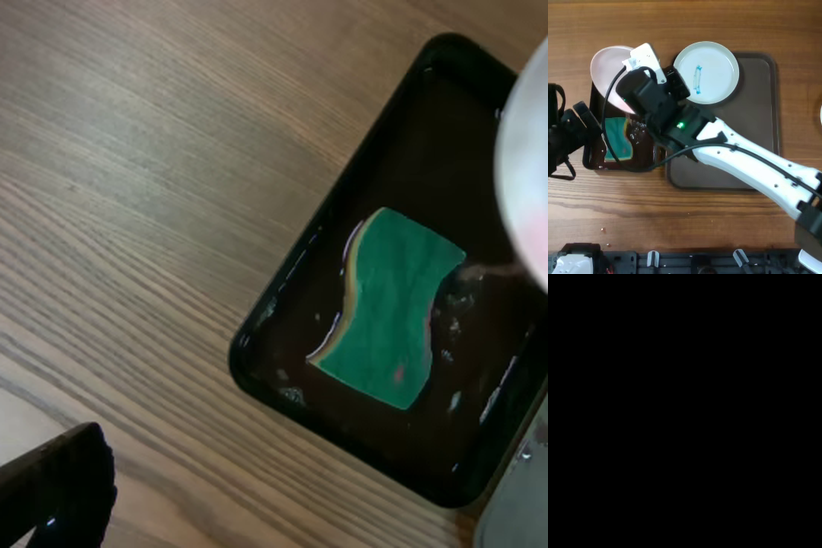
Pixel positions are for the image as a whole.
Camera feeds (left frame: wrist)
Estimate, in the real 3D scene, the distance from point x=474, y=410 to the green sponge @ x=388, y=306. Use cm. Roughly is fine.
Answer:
10 cm.
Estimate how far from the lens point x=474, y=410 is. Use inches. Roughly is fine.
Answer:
13 in.
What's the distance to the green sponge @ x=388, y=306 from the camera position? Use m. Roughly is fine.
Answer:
0.33 m.
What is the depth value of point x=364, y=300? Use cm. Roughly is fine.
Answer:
33 cm.
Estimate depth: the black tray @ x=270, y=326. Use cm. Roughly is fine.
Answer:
34 cm.
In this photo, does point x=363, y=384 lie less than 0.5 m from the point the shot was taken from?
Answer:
Yep.
